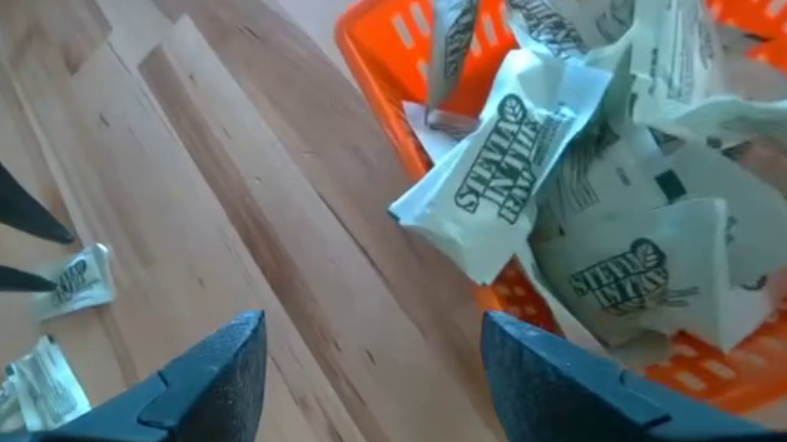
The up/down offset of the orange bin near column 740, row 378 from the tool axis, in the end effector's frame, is 1.0 centimeters down.
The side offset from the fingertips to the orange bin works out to 8.1 centimeters right.
